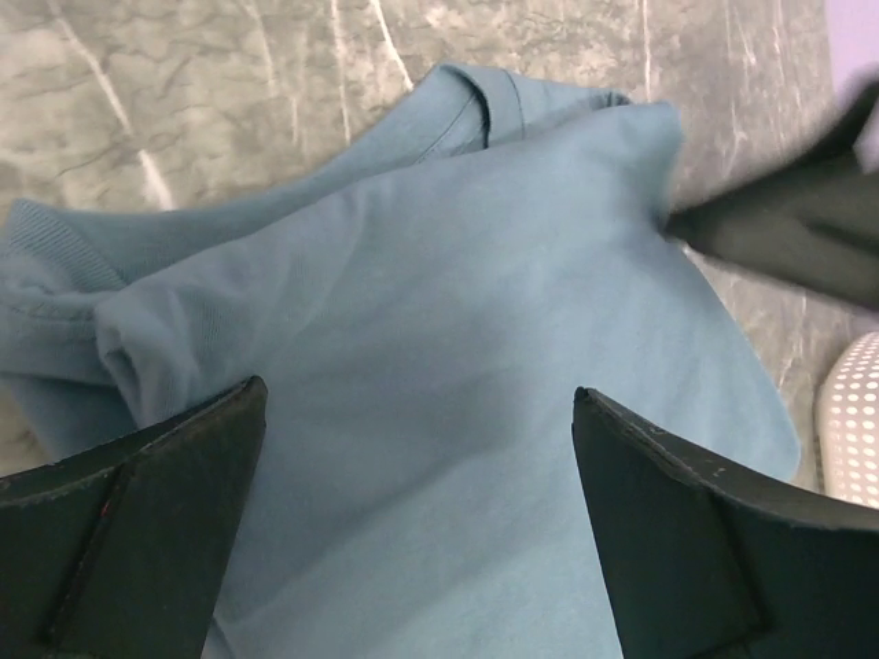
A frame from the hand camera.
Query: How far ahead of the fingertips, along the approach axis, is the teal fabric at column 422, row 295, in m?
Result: About 0.042 m.
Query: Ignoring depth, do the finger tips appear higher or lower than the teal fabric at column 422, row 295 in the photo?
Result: Lower.
